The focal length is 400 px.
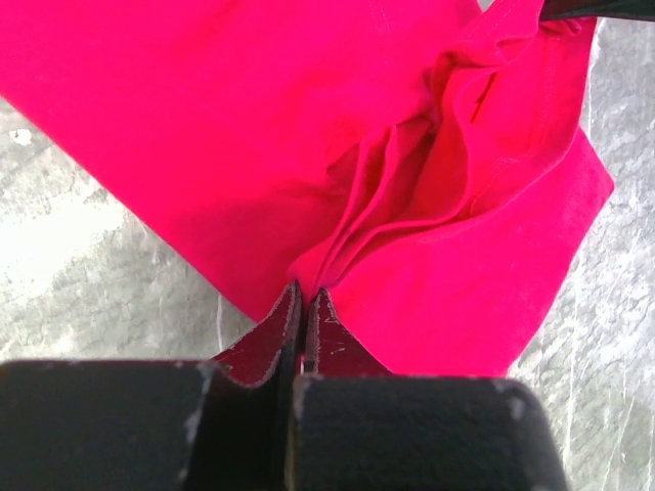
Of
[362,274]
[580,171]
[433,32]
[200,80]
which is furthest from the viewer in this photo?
[580,171]

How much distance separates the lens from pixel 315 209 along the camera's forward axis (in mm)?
217

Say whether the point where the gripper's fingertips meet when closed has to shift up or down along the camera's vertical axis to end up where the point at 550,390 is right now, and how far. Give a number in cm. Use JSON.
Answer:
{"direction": "down", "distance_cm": 9.6}

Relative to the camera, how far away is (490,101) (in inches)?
8.22

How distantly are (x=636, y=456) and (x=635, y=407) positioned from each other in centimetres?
4.6

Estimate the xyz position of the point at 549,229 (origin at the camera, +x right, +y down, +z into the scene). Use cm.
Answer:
(16.2, -1.3, 29.0)

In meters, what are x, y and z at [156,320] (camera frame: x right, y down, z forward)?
(-0.082, 0.035, 0.192)

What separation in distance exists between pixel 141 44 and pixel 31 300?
0.123 m

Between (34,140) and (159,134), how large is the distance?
0.051 meters

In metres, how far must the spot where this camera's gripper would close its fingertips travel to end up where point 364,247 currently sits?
0.071

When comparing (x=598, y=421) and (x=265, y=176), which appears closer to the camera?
(x=265, y=176)

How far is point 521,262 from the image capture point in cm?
27.9

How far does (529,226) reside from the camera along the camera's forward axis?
0.923ft

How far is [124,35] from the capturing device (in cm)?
17.7

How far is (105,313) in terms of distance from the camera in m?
0.183

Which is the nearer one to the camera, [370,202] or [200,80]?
[200,80]

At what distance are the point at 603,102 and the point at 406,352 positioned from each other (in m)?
0.283

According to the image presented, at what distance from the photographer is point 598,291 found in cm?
34.0

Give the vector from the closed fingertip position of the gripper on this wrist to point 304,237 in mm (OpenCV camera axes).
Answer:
(-6, -23, 65)

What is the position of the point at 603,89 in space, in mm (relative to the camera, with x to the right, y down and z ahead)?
(237, -136, 338)

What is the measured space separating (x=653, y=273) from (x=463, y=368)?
0.845ft

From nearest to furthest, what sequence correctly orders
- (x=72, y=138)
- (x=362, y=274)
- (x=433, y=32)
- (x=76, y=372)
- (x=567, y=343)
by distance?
1. (x=76, y=372)
2. (x=72, y=138)
3. (x=362, y=274)
4. (x=433, y=32)
5. (x=567, y=343)

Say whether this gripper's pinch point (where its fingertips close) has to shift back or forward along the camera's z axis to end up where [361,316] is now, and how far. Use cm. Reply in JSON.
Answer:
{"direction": "forward", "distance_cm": 7.1}

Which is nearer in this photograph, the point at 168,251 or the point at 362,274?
the point at 168,251

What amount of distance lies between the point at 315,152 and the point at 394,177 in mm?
47

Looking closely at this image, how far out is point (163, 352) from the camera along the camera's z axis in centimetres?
19.4

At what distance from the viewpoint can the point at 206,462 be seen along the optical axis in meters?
0.038
